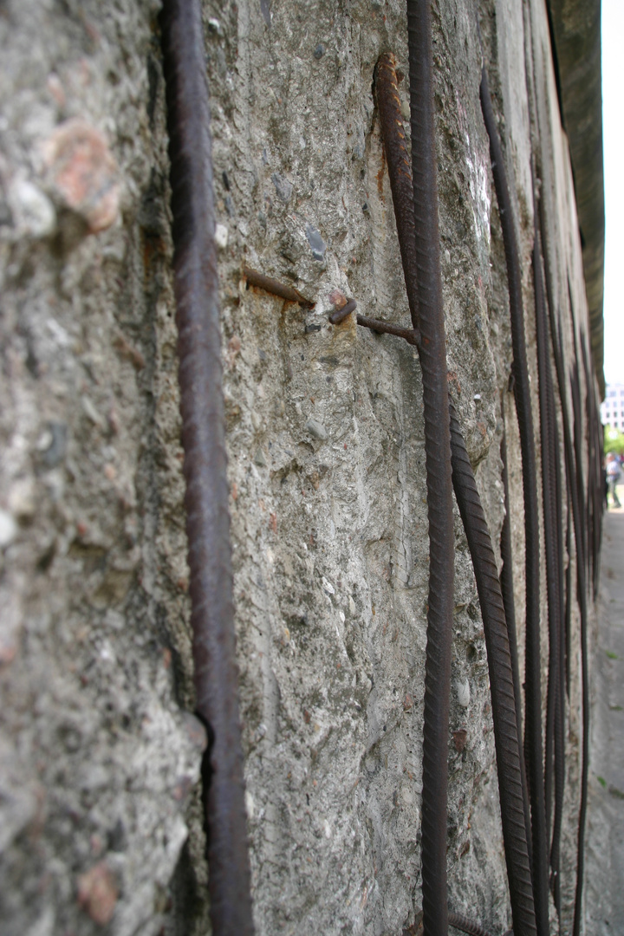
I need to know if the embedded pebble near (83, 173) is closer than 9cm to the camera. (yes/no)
No.
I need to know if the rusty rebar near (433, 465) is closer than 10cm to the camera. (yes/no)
No.
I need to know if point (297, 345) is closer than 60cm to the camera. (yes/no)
Yes.
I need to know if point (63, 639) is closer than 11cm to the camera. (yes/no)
No.
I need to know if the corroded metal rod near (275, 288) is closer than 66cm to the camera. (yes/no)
Yes.
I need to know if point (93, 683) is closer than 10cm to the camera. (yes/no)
No.
